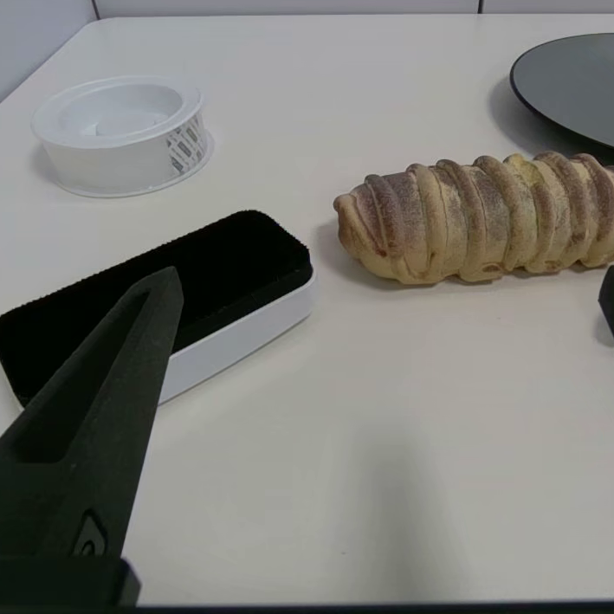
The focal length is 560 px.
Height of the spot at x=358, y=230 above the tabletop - 2.9cm
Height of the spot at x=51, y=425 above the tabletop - 11.1cm
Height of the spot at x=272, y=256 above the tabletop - 3.4cm
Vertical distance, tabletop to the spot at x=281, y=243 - 3.4cm
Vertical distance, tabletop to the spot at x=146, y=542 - 0.0cm
